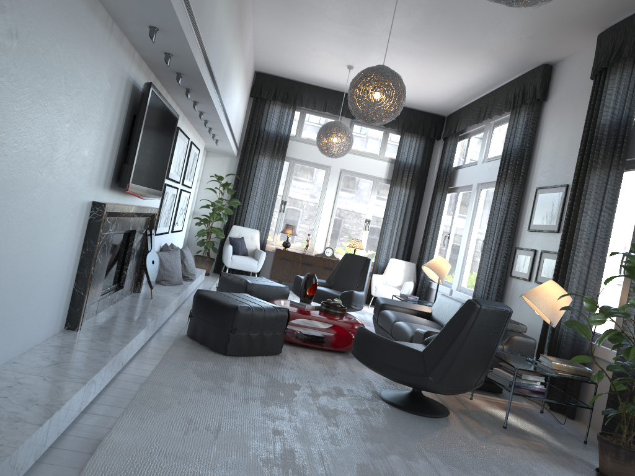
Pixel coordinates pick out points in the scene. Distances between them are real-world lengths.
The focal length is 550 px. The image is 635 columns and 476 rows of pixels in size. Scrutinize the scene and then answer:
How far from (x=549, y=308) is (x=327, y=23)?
3.92m

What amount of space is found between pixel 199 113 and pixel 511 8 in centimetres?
299

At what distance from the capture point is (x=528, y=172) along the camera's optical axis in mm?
6011

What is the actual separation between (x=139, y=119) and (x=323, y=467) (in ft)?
7.71

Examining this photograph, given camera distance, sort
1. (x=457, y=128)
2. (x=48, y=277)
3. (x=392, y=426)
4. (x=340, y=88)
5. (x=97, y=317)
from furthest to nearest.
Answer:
1. (x=340, y=88)
2. (x=457, y=128)
3. (x=97, y=317)
4. (x=392, y=426)
5. (x=48, y=277)

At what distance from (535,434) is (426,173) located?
5877 mm

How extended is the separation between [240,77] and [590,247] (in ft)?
13.8

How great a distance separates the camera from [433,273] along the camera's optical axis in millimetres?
6735

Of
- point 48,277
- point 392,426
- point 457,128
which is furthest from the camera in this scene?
point 457,128

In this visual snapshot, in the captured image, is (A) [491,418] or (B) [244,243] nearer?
(A) [491,418]

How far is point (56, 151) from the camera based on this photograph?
253 centimetres

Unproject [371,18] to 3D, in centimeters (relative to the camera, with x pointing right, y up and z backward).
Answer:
(57, 207, -575)

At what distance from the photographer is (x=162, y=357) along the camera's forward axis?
3586mm

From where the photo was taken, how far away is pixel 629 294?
3.86 m

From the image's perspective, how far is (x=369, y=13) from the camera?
5.63 meters

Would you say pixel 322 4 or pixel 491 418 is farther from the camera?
pixel 322 4

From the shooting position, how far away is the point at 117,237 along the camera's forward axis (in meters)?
4.02

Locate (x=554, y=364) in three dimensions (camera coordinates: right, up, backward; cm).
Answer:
(160, -100, -371)

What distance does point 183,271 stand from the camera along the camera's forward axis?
6.17m

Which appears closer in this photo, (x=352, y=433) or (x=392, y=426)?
(x=352, y=433)

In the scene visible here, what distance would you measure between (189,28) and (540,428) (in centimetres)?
344

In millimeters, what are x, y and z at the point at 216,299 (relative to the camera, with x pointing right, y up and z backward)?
(-761, -624, -4122)

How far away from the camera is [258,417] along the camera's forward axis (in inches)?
113
